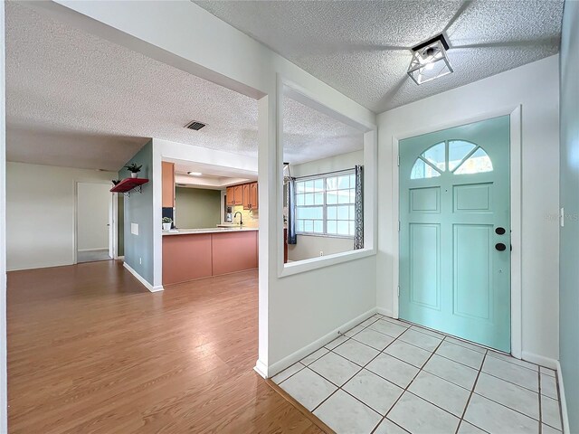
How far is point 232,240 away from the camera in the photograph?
5078 millimetres

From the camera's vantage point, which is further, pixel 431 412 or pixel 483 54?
pixel 483 54

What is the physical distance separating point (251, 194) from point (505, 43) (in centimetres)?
540

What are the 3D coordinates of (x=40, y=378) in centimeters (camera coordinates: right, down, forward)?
(-182, 118, 176)

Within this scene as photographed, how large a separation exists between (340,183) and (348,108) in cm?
260

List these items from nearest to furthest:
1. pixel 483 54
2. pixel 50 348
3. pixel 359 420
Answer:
pixel 359 420 → pixel 483 54 → pixel 50 348

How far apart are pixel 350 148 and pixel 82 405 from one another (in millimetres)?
4566

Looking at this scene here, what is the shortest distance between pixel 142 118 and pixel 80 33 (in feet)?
4.70

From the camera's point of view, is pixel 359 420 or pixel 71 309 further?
pixel 71 309

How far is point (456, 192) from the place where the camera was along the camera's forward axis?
2.33m

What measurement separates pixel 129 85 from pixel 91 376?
2.41 m

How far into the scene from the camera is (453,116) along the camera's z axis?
2322 mm

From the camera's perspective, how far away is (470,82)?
221cm

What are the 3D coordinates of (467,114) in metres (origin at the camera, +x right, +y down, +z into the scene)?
(1.65, -0.95, 2.24)

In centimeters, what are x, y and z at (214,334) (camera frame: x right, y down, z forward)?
(-75, 118, 243)

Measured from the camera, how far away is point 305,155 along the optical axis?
198 inches

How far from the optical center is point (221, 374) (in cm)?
181

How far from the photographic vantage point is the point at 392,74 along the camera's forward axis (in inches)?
82.0

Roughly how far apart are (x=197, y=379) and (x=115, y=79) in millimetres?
2537

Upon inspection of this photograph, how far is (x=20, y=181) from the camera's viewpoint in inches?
206

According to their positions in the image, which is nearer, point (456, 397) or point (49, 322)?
point (456, 397)

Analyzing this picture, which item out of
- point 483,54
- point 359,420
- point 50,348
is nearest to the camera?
point 359,420

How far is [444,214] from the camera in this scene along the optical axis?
2.39 meters
